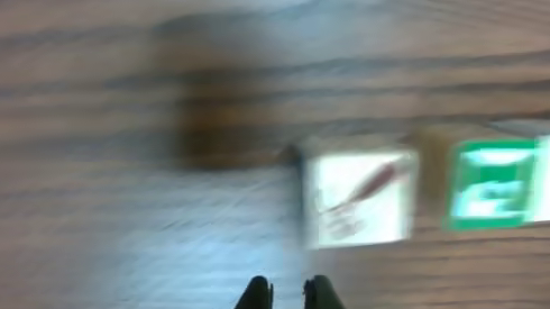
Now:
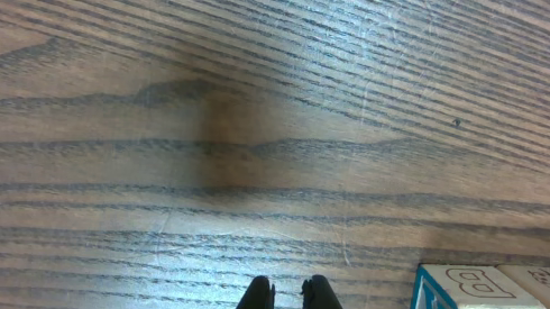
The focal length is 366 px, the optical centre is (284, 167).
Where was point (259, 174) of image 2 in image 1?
[168, 58]
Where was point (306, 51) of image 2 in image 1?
out of view
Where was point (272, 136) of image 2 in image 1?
[173, 15]
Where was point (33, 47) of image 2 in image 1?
out of view
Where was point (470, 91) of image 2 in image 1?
out of view
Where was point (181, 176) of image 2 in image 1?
[87, 71]
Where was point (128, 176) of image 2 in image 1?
[31, 78]
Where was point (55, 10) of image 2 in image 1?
out of view
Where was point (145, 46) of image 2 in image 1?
out of view
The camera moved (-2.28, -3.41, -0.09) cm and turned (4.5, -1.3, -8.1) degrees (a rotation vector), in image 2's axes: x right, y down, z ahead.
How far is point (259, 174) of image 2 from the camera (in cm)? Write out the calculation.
Same point in image 1: (168, 58)
Lens distortion: small
With the camera's turn undone = (168, 58) rotated by (-4.5, 1.3, 8.1) degrees = (193, 75)
Parallax in y = 75 - 174 = -99 px
Pixels from centre = 75 - 167 = -92 px
Depth = (focal length · move down - pixels from centre · move ahead) / parallax = (366 · (-3.41) - (-92) · (-0.09)) / (-99) = (-1248.06 - 8.28) / (-99) = -1256.34 / (-99) = 12.7 cm
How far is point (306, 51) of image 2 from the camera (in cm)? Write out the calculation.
Same point in image 1: out of view, so can't triangulate
Depth ≈ 12.0 cm
